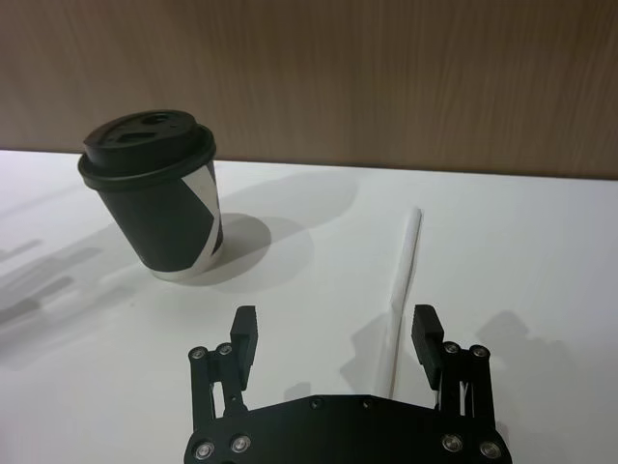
**Question:** Checking: how far is the straw near (x=405, y=257) from my camera right now?
**Answer:** About 11.6 inches from the camera.

**Question:** Depth reading at the wooden wall near (x=386, y=76)?
**Answer:** Roughly 13.9 inches from the viewpoint.

**Question:** For this image, determine the depth of pixel (x=14, y=95).
**Answer:** 19.3 inches, roughly.

**Question:** Determine whether the cup near (x=158, y=197) is positioned at a distance of less than 4 inches from the camera. True or false?
**Answer:** false

**Question:** what depth is pixel (x=169, y=299) at
**Answer:** Around 10.9 inches.

